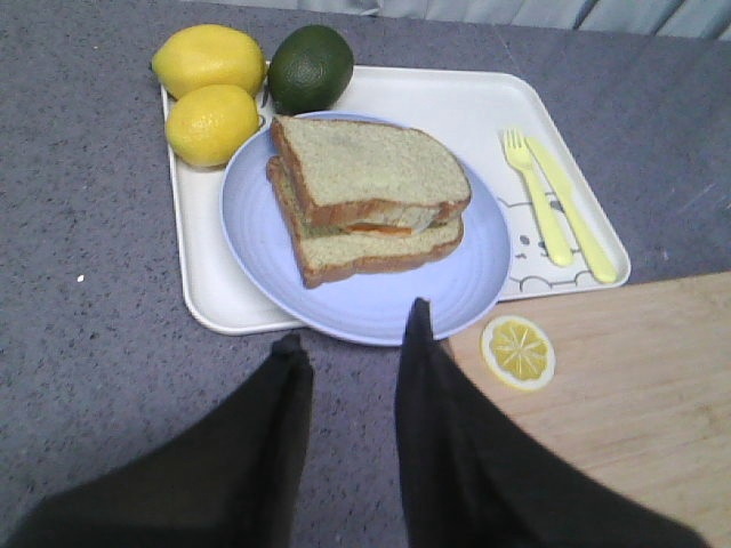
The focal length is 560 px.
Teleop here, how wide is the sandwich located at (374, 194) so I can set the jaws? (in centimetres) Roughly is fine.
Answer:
14 centimetres
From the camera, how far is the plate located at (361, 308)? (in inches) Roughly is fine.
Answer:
16 inches
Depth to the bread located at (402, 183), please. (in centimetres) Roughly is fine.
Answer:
40 centimetres
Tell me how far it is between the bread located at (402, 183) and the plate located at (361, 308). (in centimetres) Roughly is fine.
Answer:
10 centimetres
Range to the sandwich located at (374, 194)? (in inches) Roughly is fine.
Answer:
15 inches
